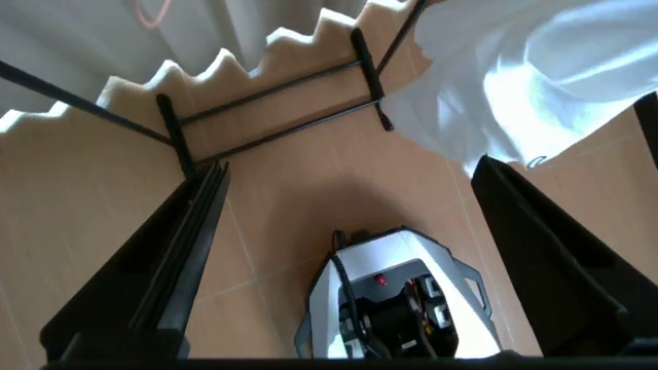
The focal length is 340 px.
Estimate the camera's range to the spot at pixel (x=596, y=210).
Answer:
I'd estimate 4.4 feet.
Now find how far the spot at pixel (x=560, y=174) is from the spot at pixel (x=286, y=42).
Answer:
Straight line: 3.9 feet.
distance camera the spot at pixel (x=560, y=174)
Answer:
Roughly 4.4 feet.
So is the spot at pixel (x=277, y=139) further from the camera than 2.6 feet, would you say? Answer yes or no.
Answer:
Yes
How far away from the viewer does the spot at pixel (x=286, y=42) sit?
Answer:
That's 4.1 feet.
